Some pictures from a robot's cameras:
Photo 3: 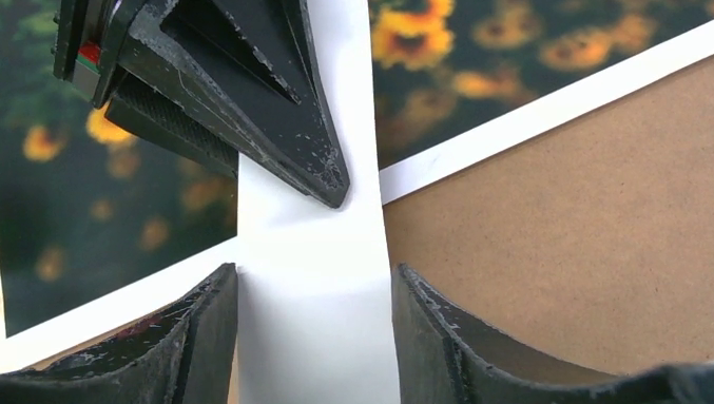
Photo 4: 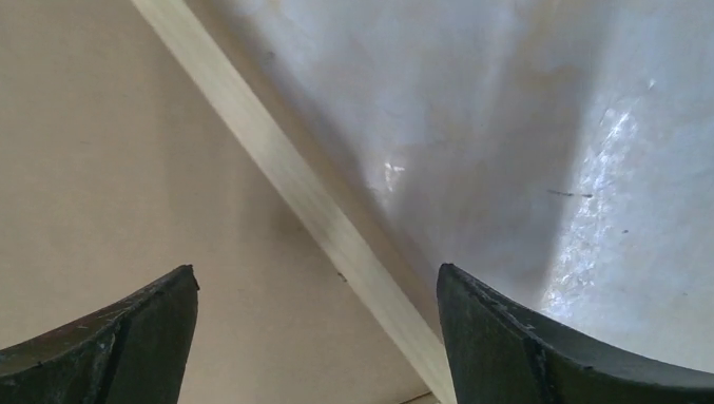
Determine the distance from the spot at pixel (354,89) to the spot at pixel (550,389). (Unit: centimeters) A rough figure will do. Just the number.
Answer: 11
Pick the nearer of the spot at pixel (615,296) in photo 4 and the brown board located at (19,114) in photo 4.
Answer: spot at pixel (615,296) in photo 4
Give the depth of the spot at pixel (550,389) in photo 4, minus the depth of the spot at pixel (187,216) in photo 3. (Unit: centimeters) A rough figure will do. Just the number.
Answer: -13
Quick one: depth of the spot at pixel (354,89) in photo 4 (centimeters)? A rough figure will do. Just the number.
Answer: 15
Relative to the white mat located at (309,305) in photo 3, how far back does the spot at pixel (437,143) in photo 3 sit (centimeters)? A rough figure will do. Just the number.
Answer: 7
